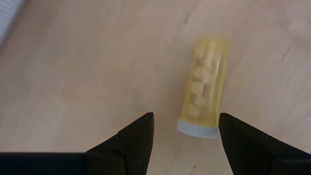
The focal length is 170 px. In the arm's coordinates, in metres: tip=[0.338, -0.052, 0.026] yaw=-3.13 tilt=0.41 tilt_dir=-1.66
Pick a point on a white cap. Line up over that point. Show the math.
White cap: at (197, 128)
Spot straight below the gripper: (184, 119)
Error right in the picture ≈ 0.008 m
Error up in the picture ≈ -0.006 m
Picture right, in the arm's axes = (cos(yaw), sin(yaw)) = (cos(-3.13), sin(-3.13)) = (-1.000, -0.012)
Picture up, in the arm's axes = (-sin(yaw), cos(yaw)) = (0.012, -1.000)
Move = error right × picture right + error up × picture up = 0.008 × (-1.000, -0.012) + (-0.006) × (0.012, -1.000) = (-0.008, 0.006) m
New position = tip + move = (0.338, -0.052) + (-0.008, 0.006) = (0.330, -0.046) m
Length of the move = √((-0.008)² + 0.006²) = 0.010 m
Lined up to begin with (within 0.02 m)? 0.010 < 0.02, so yes
